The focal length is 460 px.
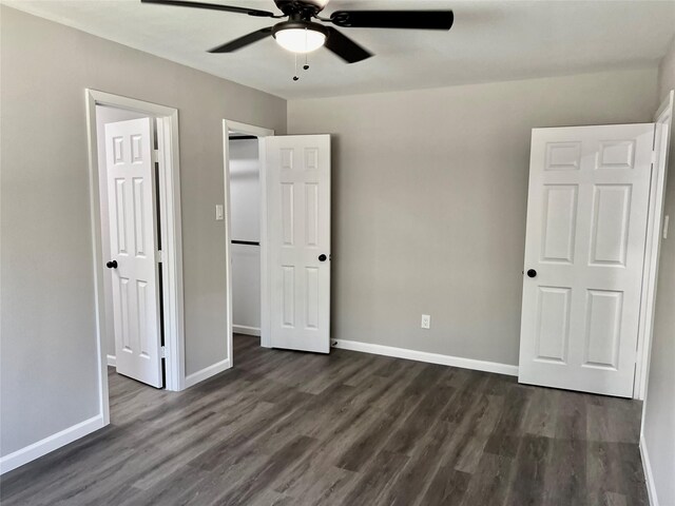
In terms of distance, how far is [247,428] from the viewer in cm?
301

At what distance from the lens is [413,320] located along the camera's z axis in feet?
14.1

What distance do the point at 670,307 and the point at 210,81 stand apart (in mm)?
3415

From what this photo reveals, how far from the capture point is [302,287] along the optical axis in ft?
14.6

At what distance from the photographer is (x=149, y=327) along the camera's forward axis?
11.7 feet

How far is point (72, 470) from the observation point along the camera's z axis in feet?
8.23

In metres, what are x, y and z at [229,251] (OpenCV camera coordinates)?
(-0.94, -0.01, 3.98)

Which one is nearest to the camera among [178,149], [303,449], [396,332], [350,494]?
[350,494]

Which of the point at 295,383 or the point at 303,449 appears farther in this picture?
the point at 295,383

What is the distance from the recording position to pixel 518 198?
3.81 m

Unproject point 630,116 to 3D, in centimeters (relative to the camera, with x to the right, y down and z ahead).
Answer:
(220, -103, 344)

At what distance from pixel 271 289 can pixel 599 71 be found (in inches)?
131

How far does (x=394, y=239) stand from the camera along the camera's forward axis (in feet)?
14.2

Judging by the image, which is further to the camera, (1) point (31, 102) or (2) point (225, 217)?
(2) point (225, 217)

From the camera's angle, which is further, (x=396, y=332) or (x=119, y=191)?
(x=396, y=332)

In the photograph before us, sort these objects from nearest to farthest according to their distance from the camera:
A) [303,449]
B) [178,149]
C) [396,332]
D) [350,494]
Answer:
[350,494]
[303,449]
[178,149]
[396,332]

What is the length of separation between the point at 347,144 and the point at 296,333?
6.27ft

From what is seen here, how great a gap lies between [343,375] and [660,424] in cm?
230

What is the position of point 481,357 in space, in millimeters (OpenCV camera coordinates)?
(1280, 933, 4070)

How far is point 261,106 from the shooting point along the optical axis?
14.0 feet

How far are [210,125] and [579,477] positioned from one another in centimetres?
347

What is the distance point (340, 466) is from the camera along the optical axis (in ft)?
8.48

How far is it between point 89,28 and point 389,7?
5.81 ft
